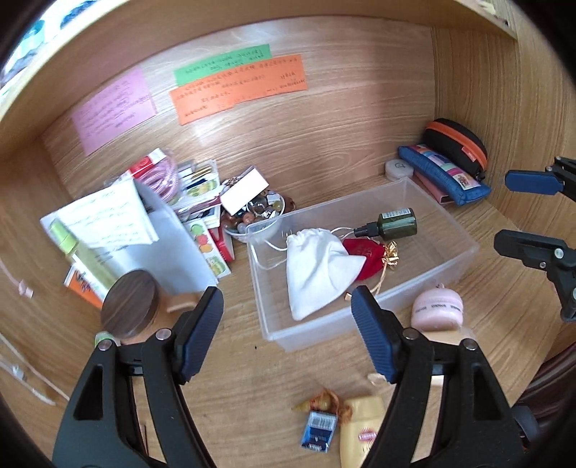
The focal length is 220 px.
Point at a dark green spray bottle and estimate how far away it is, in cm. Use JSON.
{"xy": [392, 223], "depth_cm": 28.6}
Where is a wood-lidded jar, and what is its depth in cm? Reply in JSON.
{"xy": [130, 309], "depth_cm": 17.3}
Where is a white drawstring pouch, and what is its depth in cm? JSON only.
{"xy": [317, 266], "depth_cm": 25.5}
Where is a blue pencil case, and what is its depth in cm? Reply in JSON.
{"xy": [446, 172], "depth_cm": 31.6}
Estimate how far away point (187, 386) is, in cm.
21.0
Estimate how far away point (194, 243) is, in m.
0.276
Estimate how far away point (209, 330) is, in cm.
9.0
